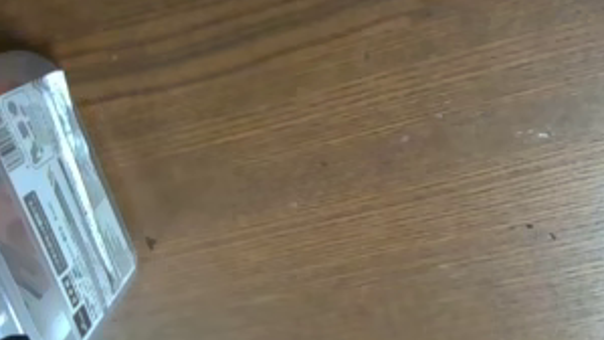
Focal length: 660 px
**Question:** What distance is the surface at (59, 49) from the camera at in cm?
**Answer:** The distance from the camera to the surface at (59, 49) is 27.7 cm.

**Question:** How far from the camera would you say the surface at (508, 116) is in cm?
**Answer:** Looking through the camera, the surface at (508, 116) is about 26.0 cm away.

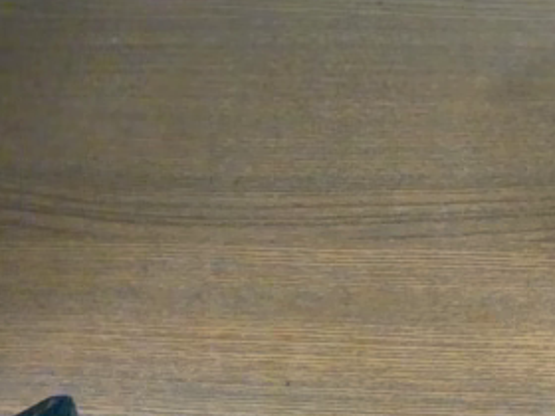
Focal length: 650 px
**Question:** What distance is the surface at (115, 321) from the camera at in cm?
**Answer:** The distance from the camera to the surface at (115, 321) is 37.3 cm.

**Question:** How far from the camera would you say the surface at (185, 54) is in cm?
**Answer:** Looking through the camera, the surface at (185, 54) is about 45.7 cm away.

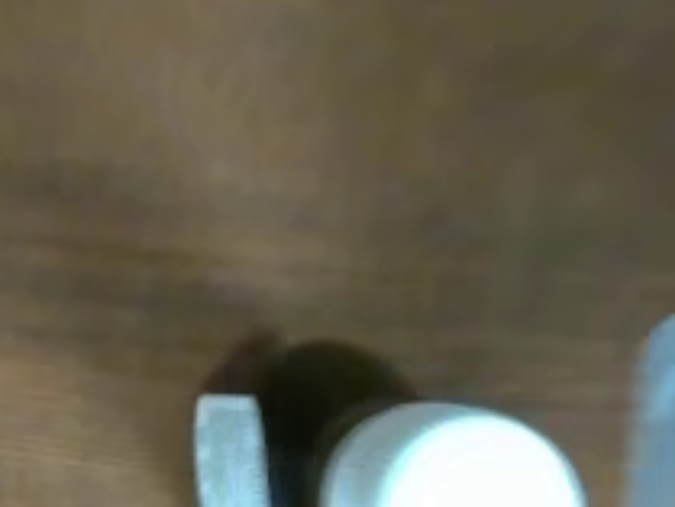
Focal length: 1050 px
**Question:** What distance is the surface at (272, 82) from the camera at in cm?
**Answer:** The distance from the camera to the surface at (272, 82) is 26.7 cm.

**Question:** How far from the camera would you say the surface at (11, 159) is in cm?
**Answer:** Looking through the camera, the surface at (11, 159) is about 24.2 cm away.

